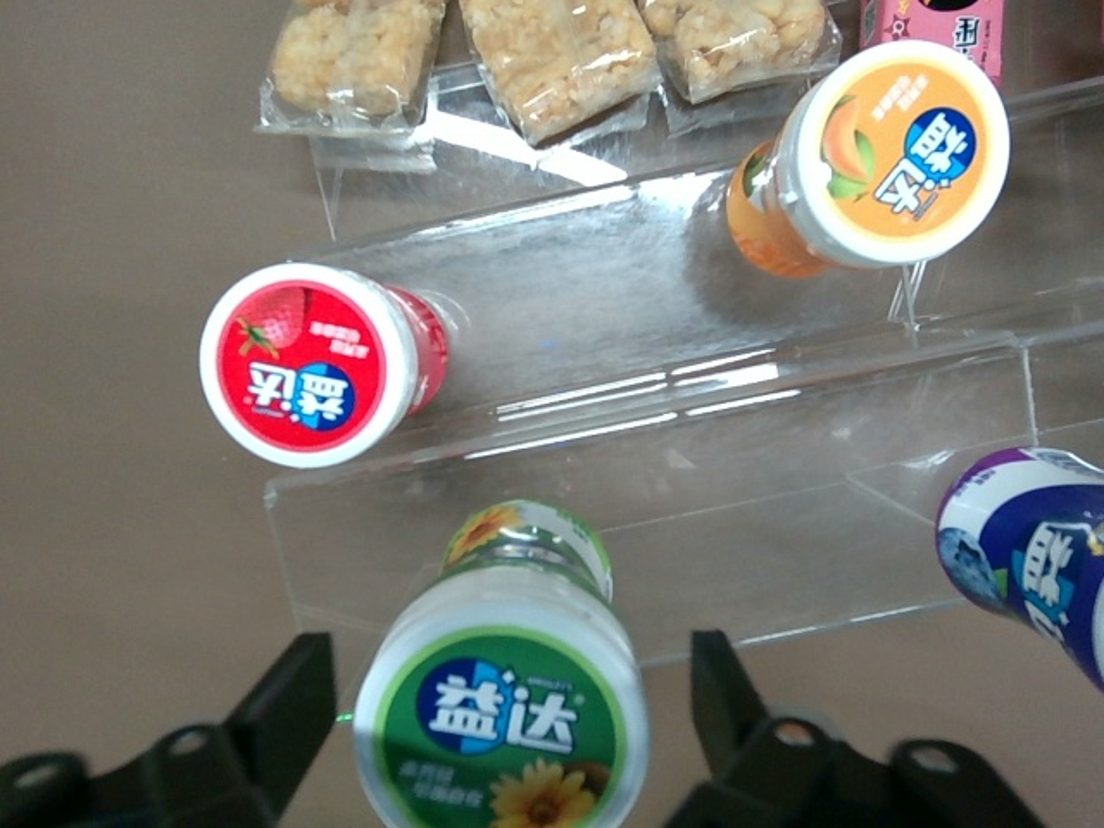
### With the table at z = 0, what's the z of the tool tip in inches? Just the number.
7.7

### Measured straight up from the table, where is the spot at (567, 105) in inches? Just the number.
2.0

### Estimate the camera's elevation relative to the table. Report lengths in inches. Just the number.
13.5

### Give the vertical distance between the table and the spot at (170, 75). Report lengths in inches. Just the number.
0.0

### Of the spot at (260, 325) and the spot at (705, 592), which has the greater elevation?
spot at (260, 325)

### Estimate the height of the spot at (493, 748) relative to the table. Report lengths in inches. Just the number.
9.2

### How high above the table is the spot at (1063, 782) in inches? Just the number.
0.0

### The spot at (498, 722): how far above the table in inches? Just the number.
9.2

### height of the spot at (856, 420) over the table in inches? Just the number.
5.7

